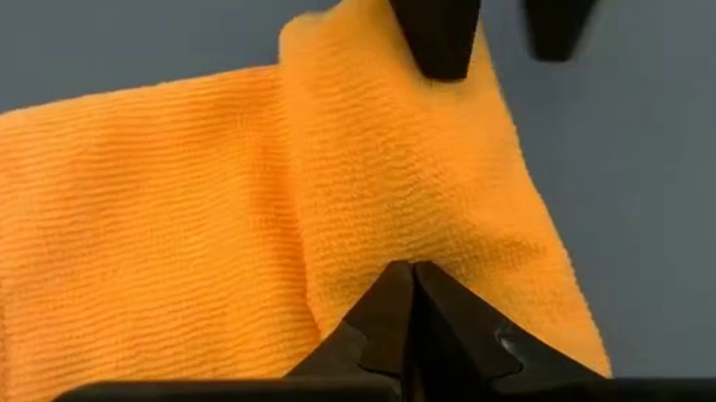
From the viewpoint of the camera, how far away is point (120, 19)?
0.455ft

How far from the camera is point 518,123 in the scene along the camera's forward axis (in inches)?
5.79

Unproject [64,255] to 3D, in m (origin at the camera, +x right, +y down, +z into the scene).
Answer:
(-0.074, 0.014, 0.119)

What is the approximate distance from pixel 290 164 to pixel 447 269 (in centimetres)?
5.0

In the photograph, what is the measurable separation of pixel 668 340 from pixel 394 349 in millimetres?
104

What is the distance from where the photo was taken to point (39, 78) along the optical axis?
0.13 meters

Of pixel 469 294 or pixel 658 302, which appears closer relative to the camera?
pixel 469 294

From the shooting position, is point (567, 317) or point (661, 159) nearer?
point (567, 317)

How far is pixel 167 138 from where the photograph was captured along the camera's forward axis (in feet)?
0.43

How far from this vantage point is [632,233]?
13.7 centimetres

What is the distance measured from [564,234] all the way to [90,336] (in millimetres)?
128

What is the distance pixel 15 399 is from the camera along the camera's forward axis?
10.6 cm

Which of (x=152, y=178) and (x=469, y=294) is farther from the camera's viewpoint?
(x=152, y=178)

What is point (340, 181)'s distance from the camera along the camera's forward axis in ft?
0.39

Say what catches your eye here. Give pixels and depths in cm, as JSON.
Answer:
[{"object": "towel", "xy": [263, 200], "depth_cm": 12.9}]

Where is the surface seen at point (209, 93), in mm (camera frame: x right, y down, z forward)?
(-43, -31, 135)

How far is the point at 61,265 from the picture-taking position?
118 millimetres

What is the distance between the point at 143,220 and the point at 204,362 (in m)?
0.04
